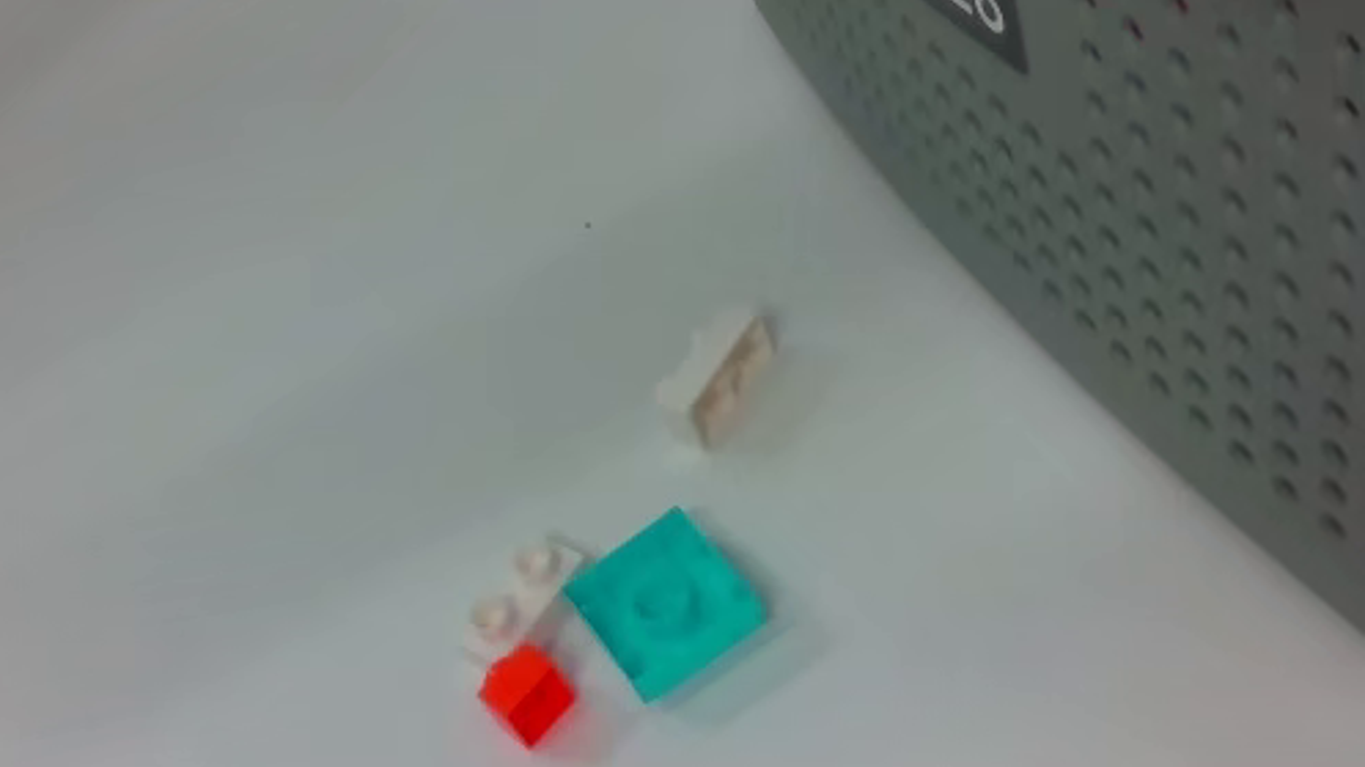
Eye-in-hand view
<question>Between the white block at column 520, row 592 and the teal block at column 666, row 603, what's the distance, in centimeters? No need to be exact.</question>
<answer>around 3 centimeters</answer>
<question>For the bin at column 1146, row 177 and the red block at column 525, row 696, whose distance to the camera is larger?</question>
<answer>the red block</answer>
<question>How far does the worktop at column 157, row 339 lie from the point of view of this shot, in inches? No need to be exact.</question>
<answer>around 19 inches</answer>
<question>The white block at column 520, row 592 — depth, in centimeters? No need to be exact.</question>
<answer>around 36 centimeters</answer>
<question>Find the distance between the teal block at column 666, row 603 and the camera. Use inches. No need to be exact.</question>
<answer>around 14 inches</answer>
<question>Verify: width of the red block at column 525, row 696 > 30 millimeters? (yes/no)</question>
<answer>no</answer>
